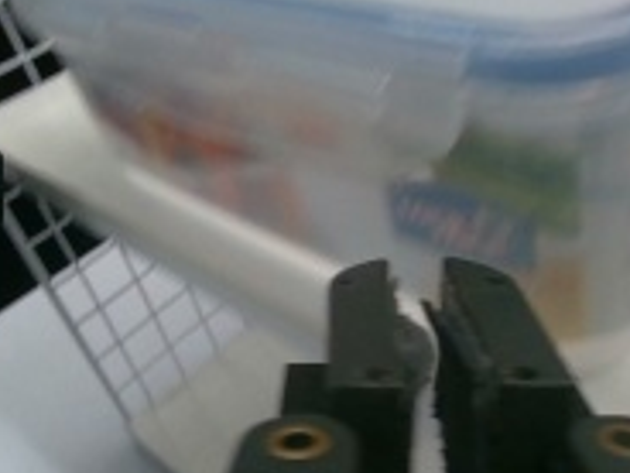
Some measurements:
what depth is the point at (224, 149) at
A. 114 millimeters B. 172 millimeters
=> B
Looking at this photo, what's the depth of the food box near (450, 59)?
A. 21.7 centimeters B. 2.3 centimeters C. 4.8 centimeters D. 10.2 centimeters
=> D
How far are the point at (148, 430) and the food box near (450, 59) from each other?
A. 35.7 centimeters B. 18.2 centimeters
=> A
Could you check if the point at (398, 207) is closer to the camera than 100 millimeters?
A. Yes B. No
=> B
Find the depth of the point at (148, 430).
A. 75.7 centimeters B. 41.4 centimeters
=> B
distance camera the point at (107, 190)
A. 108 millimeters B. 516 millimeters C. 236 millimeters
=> C
